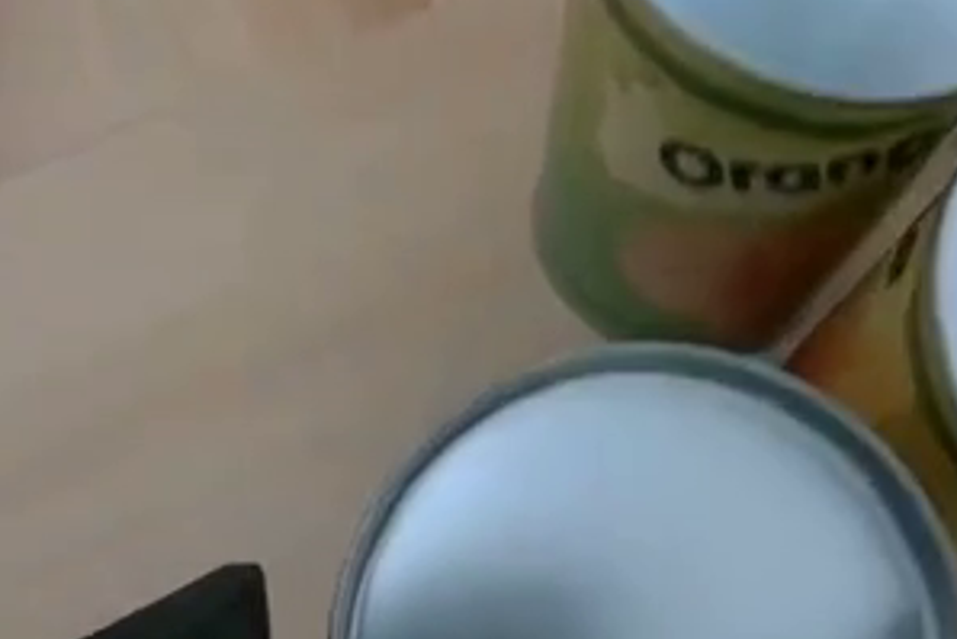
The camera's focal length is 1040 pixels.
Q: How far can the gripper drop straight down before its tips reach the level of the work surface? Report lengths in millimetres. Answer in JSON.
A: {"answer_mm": 95}
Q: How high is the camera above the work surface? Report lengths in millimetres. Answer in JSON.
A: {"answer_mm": 203}
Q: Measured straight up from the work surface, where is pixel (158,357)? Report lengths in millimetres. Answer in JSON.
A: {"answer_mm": 0}
